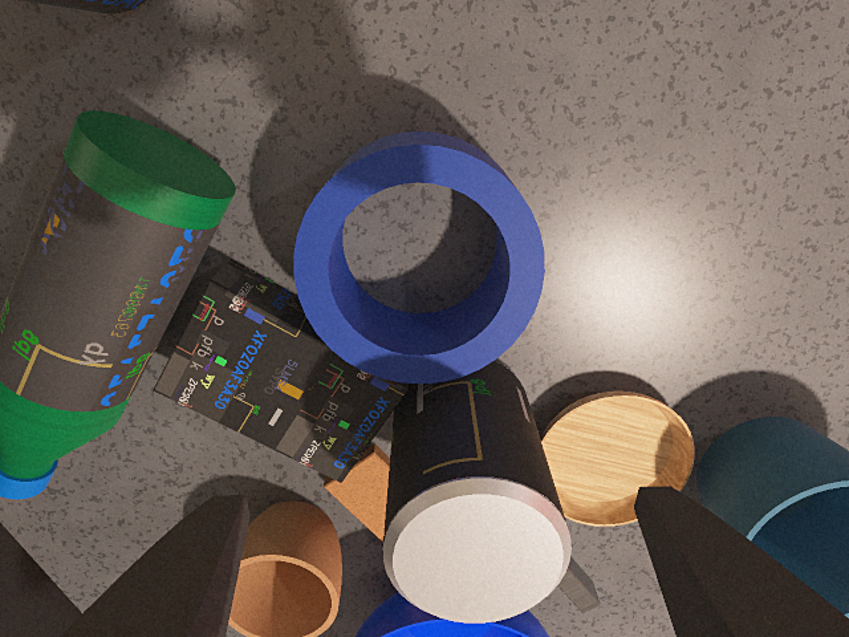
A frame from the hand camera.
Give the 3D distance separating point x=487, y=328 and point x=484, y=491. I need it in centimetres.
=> 7.2 cm.
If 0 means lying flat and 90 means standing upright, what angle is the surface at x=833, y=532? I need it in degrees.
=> 82°.
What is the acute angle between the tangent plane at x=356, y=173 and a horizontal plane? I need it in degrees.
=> 0°.
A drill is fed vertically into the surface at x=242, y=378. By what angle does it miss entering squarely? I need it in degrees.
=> 0°.
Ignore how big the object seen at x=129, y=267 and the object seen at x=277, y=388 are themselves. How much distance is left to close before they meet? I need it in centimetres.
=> 0.8 cm.
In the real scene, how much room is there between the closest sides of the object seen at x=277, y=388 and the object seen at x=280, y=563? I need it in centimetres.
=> 4.1 cm.
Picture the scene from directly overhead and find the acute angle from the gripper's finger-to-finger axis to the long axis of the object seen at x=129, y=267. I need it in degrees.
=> 58°.
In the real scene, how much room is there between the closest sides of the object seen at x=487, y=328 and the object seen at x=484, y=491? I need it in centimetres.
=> 0.9 cm.
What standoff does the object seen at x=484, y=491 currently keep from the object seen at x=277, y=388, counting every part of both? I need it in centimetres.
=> 0.4 cm.
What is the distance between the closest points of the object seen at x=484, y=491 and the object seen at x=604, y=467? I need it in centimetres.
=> 0.6 cm.
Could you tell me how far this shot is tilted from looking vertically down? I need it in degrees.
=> 23°.
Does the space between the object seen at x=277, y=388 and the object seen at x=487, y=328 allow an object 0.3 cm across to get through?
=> Yes.
